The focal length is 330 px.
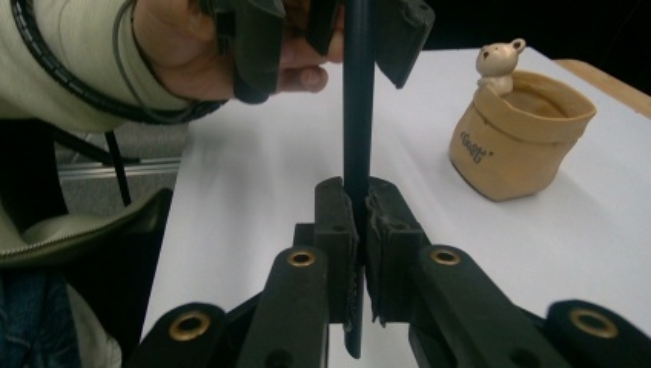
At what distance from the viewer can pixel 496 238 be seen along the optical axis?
23.5 cm

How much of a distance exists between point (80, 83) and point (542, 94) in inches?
13.45

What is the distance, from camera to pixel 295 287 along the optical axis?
0.202 ft

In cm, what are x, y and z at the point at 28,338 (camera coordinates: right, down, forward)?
(-18.7, 9.7, 20.9)

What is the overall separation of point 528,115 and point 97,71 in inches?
11.15

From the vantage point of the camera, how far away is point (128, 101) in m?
0.232

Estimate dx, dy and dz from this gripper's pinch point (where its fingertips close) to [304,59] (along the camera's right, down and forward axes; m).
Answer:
(-0.020, -0.079, 0.074)

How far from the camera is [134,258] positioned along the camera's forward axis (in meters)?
0.340

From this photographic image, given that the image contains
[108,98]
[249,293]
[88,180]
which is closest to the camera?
[249,293]

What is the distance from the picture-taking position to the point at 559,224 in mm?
246

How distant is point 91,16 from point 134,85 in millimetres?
44

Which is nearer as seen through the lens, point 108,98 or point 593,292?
point 593,292

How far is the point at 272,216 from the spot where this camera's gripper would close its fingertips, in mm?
138

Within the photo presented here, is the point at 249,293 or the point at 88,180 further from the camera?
the point at 88,180

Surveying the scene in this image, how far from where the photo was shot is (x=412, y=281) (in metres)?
0.073

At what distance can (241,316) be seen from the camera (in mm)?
65

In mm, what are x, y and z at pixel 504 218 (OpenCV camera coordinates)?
(135, 25, 249)

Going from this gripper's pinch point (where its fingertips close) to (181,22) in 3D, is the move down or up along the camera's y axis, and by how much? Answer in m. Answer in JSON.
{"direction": "up", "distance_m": 0.090}

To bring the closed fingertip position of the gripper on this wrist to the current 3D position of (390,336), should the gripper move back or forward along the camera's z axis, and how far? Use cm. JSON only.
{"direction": "forward", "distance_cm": 6.8}

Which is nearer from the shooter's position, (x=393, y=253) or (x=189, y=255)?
(x=393, y=253)

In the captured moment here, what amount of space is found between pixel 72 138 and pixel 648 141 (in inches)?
60.35

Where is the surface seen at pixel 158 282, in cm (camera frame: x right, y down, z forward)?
(-9.9, 5.9, 19.9)

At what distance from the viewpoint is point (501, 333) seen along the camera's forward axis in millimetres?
50

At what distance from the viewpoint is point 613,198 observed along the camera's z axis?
271mm

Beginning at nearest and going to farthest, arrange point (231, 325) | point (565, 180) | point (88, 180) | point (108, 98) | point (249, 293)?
1. point (231, 325)
2. point (249, 293)
3. point (108, 98)
4. point (565, 180)
5. point (88, 180)

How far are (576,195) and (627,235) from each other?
44mm

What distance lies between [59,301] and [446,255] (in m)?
0.303
